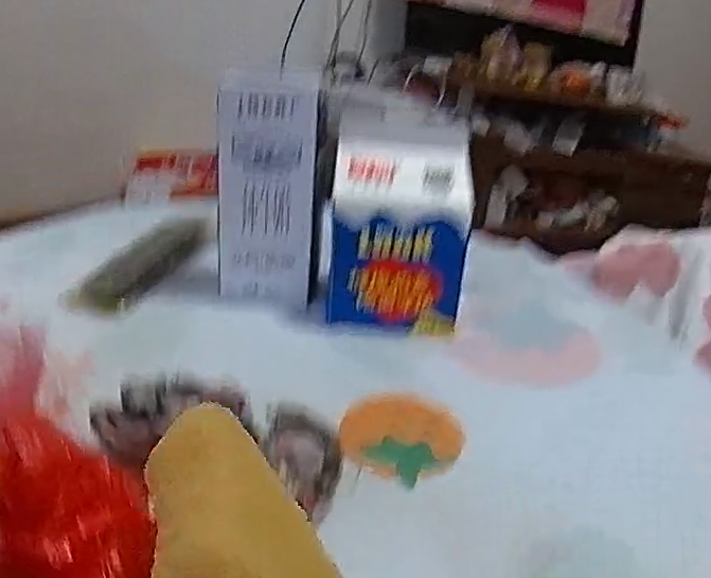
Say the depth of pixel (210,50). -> About 196.1cm.
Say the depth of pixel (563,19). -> About 209.4cm.
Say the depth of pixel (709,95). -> About 260.4cm.
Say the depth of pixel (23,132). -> About 186.4cm.
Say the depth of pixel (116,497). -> About 18.0cm.
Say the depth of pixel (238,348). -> About 33.6cm.
